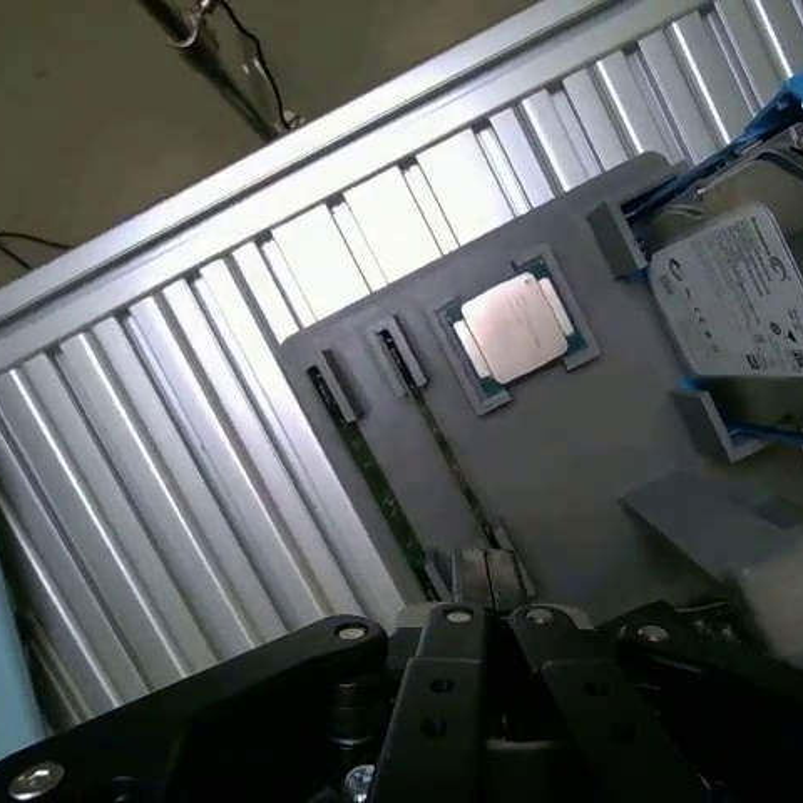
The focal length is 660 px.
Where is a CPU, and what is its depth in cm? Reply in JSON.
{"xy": [514, 327], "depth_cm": 30.2}
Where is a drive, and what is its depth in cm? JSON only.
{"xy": [760, 317], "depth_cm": 22.6}
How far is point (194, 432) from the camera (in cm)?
33.1
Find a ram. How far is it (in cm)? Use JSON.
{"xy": [437, 450], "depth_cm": 32.1}
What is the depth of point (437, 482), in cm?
32.2
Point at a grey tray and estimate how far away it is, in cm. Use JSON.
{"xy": [577, 460], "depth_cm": 32.1}
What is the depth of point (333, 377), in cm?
29.5
